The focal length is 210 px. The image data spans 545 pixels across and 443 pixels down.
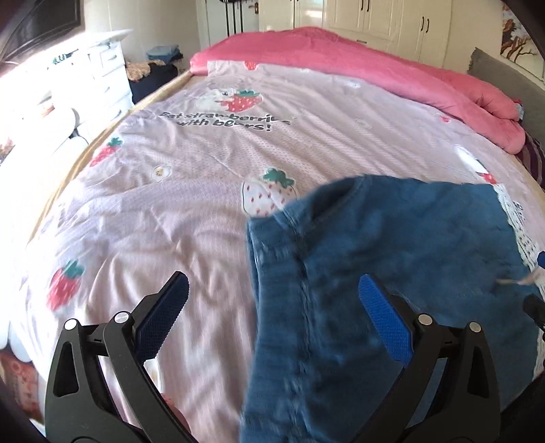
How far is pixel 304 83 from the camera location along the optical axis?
44.5 centimetres

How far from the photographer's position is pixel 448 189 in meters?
0.219

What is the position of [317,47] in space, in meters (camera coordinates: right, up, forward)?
(0.150, 0.554, 0.505)

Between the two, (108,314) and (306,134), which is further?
(306,134)

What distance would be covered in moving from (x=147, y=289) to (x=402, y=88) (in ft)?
2.419

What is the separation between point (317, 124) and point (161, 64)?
156.8 cm

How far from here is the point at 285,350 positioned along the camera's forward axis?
0.383ft

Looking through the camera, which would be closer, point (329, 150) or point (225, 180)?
point (225, 180)

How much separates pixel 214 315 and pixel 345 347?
99 mm

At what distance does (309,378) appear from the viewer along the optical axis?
4.04 inches

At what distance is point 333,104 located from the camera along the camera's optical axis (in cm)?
37.7

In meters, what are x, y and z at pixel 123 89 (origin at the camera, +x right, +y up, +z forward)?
(-0.979, 0.843, 0.927)

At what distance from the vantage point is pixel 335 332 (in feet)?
0.400

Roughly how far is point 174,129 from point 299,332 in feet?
1.156

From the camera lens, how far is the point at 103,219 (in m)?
0.186

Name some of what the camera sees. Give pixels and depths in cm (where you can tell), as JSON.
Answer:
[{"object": "pants", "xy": [375, 273]}, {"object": "pale pink strawberry-print sheet", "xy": [170, 204], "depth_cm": 21.2}, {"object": "grey headboard", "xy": [501, 72]}]

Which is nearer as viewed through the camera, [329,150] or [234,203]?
[234,203]

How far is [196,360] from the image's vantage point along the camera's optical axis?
0.392ft
